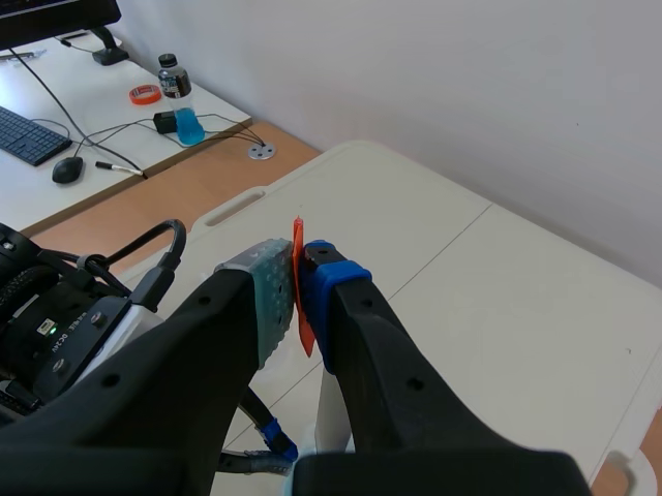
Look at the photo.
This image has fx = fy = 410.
Using depth, how far is the surface at (213, 342) from the surface at (366, 104)? Measure in millimetres. Number only.
=> 818
Does the surface at (571, 252) lie farther from the camera than the surface at (510, 340)?
=> Yes.
How much distance separates the camera from the surface at (366, 104)? Measure in millimetres. Number only.
=> 835
Find the depth of the surface at (192, 254). Measure in millimetres. Number only.
=> 536
What is the depth value of the surface at (151, 388)? Measure in millimetres. Number only.
=> 64
Range to the surface at (213, 342)? Measure in millimetres. Number only.
=> 84
the depth at the surface at (174, 138)? Measure in millimetres. Number only.
=> 1084
